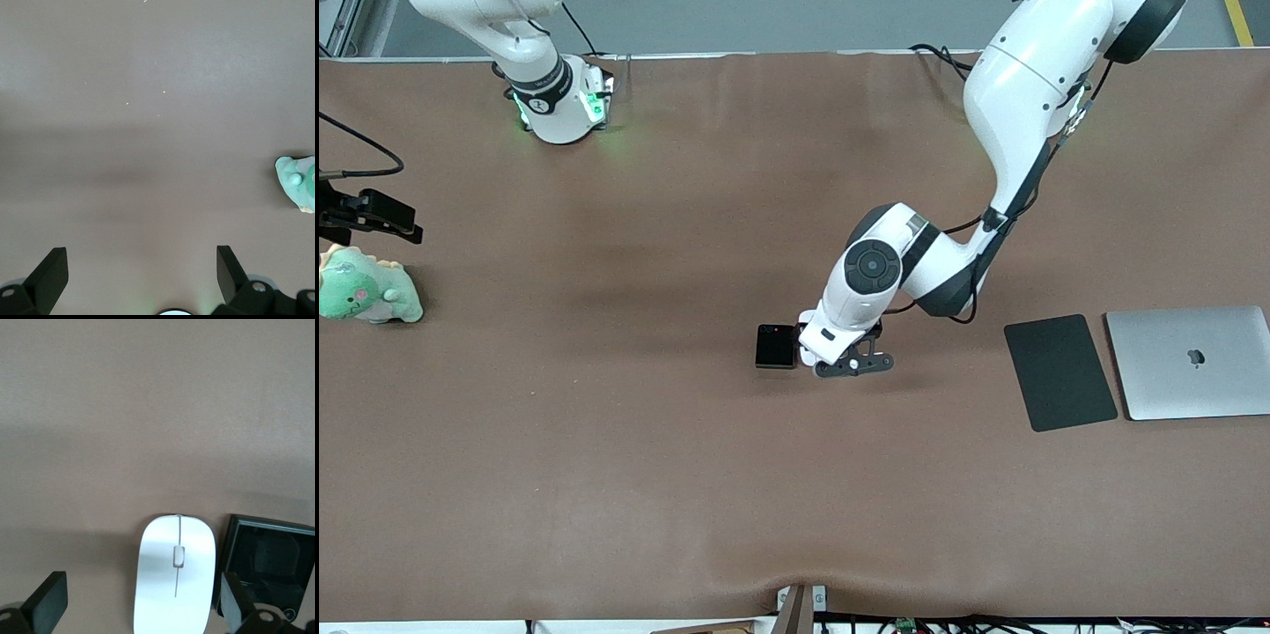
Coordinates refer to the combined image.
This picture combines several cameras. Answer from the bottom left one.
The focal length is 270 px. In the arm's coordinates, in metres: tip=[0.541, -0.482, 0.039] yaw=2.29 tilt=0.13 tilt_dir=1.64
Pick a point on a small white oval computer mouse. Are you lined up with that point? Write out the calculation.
Small white oval computer mouse: pixel (175, 588)
Where the gripper would land: (142, 570)
Offset right in the image ≈ 0.022 m
Offset up in the image ≈ -0.014 m
Image right, in the arm's axes = (cos(yaw), sin(yaw)) = (cos(2.29), sin(2.29)) = (-0.659, 0.752)
Image up, in the arm's axes = (-sin(yaw), cos(yaw)) = (-0.752, -0.659)
Move = offset right * image right + offset up * image up = 0.022 * (-0.659, 0.752) + (-0.014) * (-0.752, -0.659) = (-0.004, 0.026) m
New position = tip + move = (0.541, -0.482) + (-0.004, 0.026) = (0.537, -0.456) m
Length of the move = sqrt((-0.004)^2 + 0.026^2) = 0.026 m
Lined up (within 0.02 m)? 0.026 >= 0.02, so no
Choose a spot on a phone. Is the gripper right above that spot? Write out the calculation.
Phone: pixel (272, 565)
Where the gripper would land: (142, 570)
Offset right in the image ≈ 0.100 m
Offset up in the image ≈ -0.008 m
Image right, in the arm's axes = (cos(yaw), sin(yaw)) = (cos(2.29), sin(2.29)) = (-0.659, 0.752)
Image up, in the arm's axes = (-sin(yaw), cos(yaw)) = (-0.752, -0.659)
Move = offset right * image right + offset up * image up = 0.100 * (-0.659, 0.752) + (-0.008) * (-0.752, -0.659) = (-0.060, 0.080) m
New position = tip + move = (0.541, -0.482) + (-0.060, 0.080) = (0.481, -0.402) m
Length of the move = sqrt((-0.060)^2 + 0.080^2) = 0.100 m
Lined up (within 0.02 m)? 0.100 >= 0.02, so no
